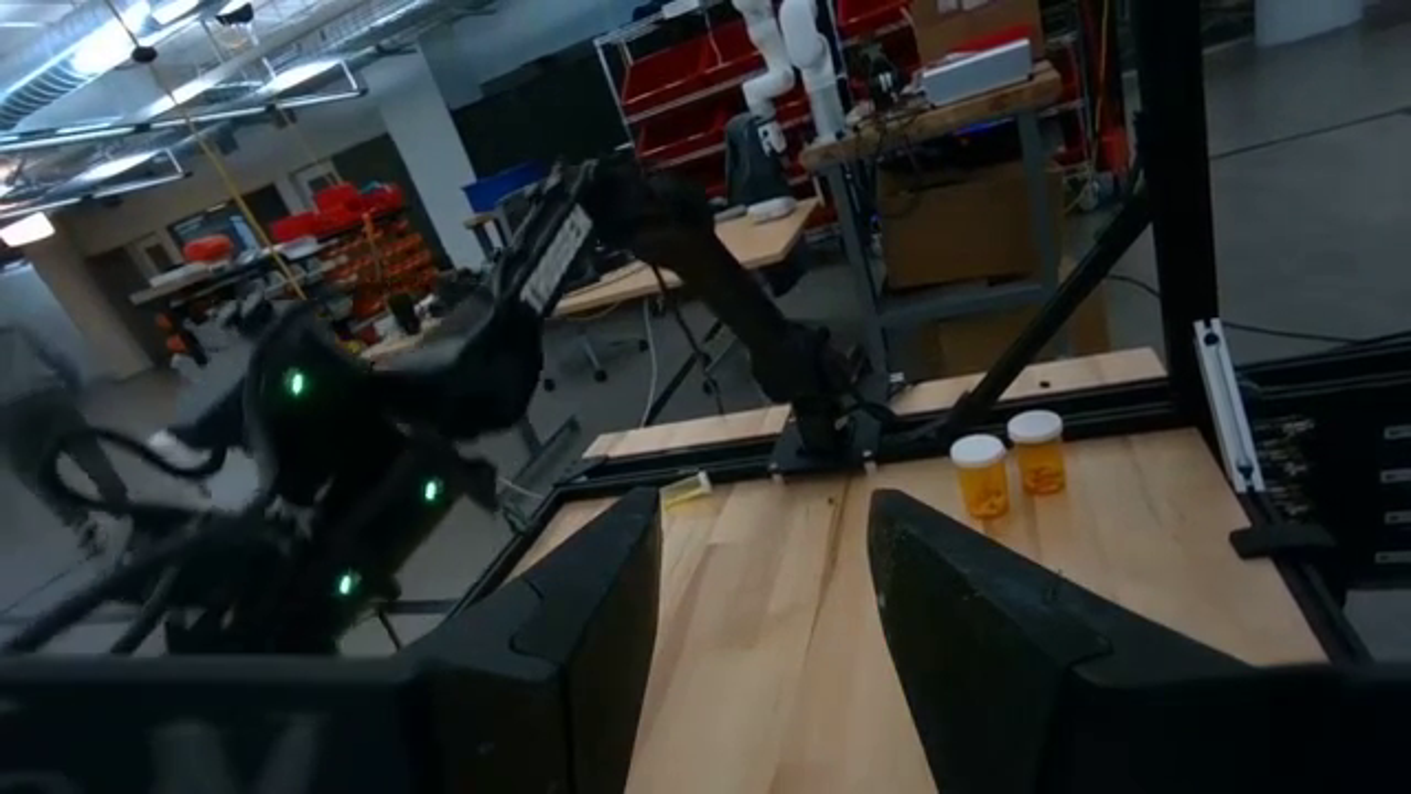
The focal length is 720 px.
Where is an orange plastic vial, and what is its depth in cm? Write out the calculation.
Position in the image: (977, 453)
Endpoints: (975, 435), (984, 516)
Span in pixels = sqrt((984 - 975)**2 + (516 - 435)**2) = 81 px
True span ~ 7.5 cm
Depth = focal length * true span / span in pixels = 720 * 7.5 / 81 = 66.7 cm
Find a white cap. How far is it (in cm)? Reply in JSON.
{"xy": [1037, 428], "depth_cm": 64.7}
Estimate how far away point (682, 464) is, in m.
0.925
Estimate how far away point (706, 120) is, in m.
3.821
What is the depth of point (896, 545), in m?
0.094
